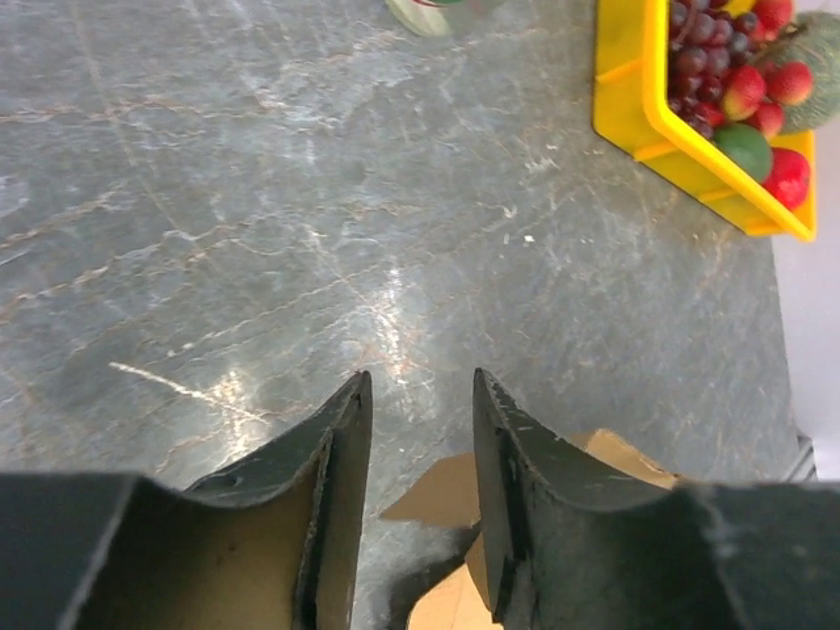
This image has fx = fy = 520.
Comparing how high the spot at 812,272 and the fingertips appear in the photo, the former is higher.
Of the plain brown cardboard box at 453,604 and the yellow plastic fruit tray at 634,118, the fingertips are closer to the plain brown cardboard box.
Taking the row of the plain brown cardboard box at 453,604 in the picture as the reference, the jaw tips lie above it.
